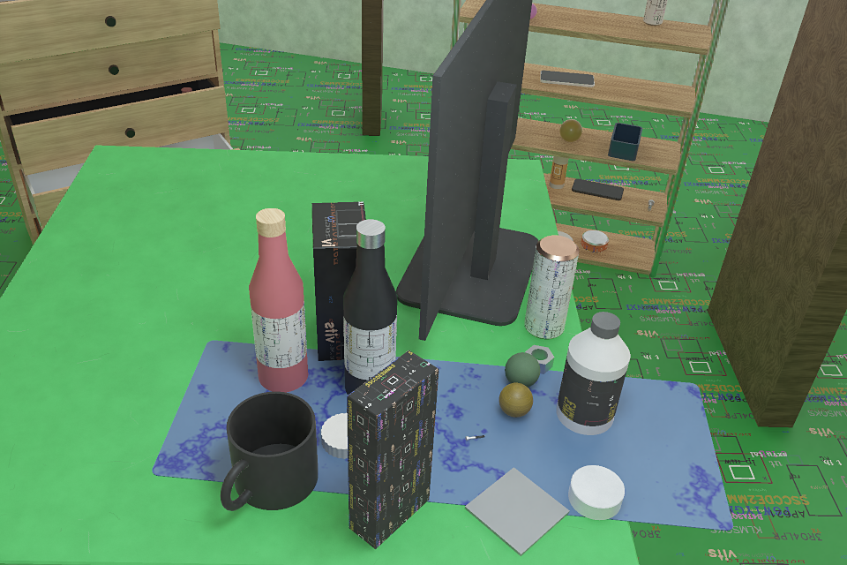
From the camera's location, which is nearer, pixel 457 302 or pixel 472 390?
pixel 472 390

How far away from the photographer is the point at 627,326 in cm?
241.8

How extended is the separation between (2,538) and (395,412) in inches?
16.64

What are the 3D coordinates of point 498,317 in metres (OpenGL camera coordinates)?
(0.099, -0.046, -1.106)

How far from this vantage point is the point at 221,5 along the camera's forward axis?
3.817 meters

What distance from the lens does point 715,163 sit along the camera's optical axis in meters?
3.209

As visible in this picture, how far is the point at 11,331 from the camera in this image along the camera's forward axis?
3.471 feet

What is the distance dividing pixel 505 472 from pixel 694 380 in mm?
1487

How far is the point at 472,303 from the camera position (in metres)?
1.128

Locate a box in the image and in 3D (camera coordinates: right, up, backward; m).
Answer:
[333,270], at (-0.102, 0.014, -0.954)

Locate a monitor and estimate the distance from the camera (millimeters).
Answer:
[473,178], 1038 millimeters

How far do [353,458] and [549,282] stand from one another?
37.6 centimetres

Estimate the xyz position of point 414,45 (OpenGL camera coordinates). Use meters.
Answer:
(-0.041, 1.051, -3.701)

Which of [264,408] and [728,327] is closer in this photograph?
[264,408]

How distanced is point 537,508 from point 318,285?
1.140ft

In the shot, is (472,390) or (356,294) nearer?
(356,294)

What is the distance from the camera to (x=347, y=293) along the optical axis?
35.79 inches

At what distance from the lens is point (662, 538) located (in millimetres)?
1846

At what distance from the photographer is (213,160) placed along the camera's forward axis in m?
1.418
